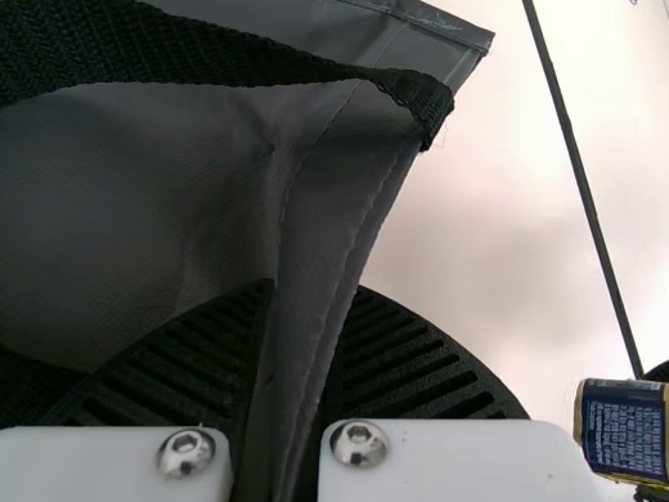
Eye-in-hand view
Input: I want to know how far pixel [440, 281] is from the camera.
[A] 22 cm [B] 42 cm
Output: B
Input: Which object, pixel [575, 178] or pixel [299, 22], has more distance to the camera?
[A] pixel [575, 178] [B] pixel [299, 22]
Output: A
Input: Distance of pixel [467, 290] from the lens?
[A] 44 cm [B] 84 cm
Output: A
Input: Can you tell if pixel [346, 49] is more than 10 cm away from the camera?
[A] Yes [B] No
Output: A
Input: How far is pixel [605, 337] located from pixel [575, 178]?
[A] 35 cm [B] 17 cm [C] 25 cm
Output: B
